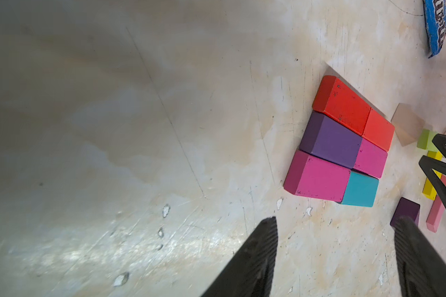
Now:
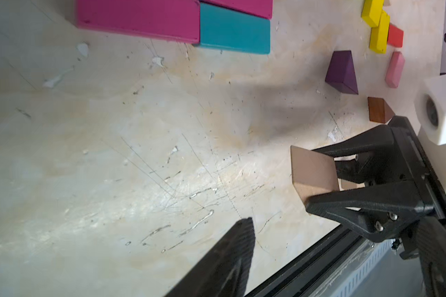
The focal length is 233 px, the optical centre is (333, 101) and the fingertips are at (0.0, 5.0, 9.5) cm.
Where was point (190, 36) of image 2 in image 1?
[339, 197]
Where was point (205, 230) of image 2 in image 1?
out of view
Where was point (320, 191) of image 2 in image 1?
out of view
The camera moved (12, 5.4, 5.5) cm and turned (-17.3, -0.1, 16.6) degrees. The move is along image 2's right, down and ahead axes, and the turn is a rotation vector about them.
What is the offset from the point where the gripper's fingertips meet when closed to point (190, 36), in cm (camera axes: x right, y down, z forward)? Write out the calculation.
Match in image 1: (339, 197)
Lens distortion: small
Without the rotation = (339, 197) rotated by (17.3, 0.1, -16.6) degrees = (355, 117)
Disparity in x = 355 - 190 = 165 px
Pixels from centre = 355 - 333 = 22 px
Depth = (focal length · move right - pixels from centre · move ahead) / disparity = (233 · 12 - 22 · 5.5) / 165 = (2796 - 121) / 165 = 2675 / 165 = 16.2 cm
Right of the camera ≈ -10.0 cm
Down from the camera ≈ -4.2 cm
Offset = (right, down, depth) - fingertips = (-10.0, -4.2, 16.2) - (0.0, 5.0, 9.5) = (-10.0, -9.2, 6.7) cm
Between the fingers? no
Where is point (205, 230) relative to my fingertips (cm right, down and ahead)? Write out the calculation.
Match in image 1: out of view, so can't triangulate
Estimated depth ≈ 20.0 cm
Right of the camera ≈ -11.0 cm
Down from the camera ≈ 10.4 cm
Offset = (right, down, depth) - fingertips = (-11.0, 10.4, 20.0) - (0.0, 5.0, 9.5) = (-11.0, 5.4, 10.5) cm
Between the fingers? no
